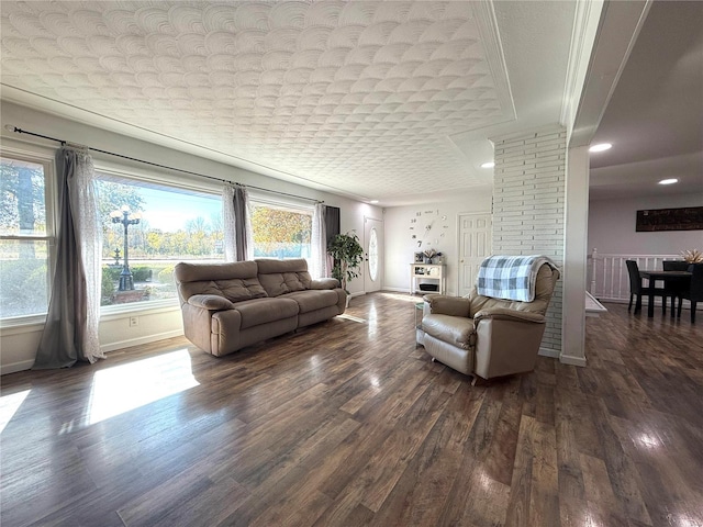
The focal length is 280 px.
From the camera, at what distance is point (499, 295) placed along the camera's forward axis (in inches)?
111

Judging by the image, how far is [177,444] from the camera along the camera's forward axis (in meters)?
1.65

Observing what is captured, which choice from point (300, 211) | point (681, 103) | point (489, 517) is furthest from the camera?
point (300, 211)

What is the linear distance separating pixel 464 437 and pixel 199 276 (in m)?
3.24

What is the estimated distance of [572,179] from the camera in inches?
106

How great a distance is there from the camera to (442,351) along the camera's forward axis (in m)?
2.60

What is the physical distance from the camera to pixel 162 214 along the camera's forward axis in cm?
371

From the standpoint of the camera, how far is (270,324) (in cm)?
340

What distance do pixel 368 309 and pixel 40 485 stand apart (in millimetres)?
4551

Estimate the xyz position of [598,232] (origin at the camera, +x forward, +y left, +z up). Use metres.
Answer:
(6.29, -5.53, 0.70)

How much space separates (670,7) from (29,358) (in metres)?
5.29

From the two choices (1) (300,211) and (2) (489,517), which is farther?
(1) (300,211)

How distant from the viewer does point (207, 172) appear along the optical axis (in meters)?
3.97

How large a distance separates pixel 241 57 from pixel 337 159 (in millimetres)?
2127

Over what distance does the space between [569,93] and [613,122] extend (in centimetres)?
79

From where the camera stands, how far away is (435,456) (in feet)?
5.08

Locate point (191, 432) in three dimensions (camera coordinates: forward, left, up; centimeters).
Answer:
(177, 101, -106)

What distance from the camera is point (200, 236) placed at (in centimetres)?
411

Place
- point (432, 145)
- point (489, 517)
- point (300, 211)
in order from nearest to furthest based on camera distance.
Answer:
point (489, 517)
point (432, 145)
point (300, 211)

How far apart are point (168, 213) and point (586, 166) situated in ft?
15.8

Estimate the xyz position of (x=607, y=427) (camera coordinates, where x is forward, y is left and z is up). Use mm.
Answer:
(1773, -1624, -1040)

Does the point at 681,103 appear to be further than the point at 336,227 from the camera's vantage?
No
